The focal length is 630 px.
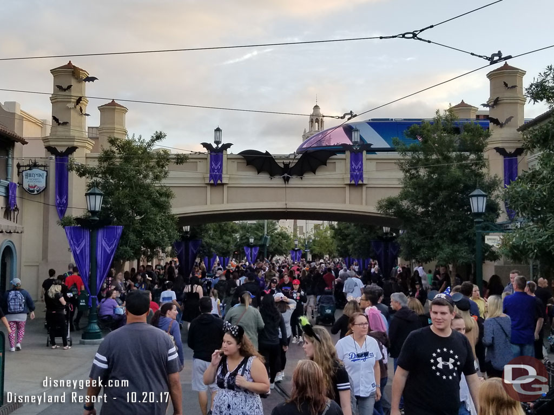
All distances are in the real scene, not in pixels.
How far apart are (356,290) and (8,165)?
1357 cm

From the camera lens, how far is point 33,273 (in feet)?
78.3

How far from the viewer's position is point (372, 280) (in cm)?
2909

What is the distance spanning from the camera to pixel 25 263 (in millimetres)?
23750

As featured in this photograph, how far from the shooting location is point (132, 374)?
4707mm

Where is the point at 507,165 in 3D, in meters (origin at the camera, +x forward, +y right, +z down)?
(23.70, 8.71, -1.59)

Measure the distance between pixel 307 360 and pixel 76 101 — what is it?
71.3ft

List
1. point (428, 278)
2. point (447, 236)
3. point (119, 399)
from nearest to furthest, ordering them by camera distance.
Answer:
point (119, 399) < point (447, 236) < point (428, 278)

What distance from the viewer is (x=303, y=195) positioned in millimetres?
26328

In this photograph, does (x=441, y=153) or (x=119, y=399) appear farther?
(x=441, y=153)

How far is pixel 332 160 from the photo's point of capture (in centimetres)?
2619

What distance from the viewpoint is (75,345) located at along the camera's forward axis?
48.6ft

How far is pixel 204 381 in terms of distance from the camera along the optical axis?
17.8ft

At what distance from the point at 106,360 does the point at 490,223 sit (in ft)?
49.5

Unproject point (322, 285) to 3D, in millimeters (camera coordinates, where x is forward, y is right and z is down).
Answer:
(20391, 1487, 2543)

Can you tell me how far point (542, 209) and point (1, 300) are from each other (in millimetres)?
10958

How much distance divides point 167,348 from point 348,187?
21574 mm

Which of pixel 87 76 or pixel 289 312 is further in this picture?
pixel 87 76

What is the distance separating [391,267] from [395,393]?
82.0ft

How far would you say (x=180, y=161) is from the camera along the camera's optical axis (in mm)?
22562

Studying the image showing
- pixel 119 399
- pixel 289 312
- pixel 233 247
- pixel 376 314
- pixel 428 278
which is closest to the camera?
pixel 119 399

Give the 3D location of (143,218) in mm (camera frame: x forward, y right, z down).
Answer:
(20391, -4356, 343)

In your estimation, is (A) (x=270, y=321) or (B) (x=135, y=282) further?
(B) (x=135, y=282)
